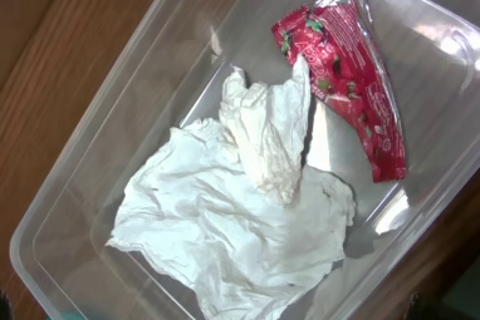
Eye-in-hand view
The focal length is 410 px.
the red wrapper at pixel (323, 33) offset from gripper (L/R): 8.0 centimetres right
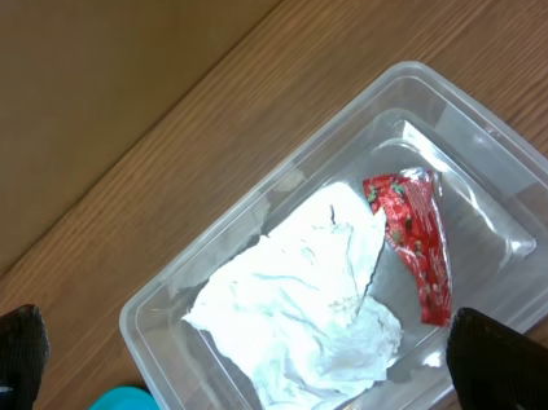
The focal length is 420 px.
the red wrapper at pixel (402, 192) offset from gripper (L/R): 13.6 centimetres right
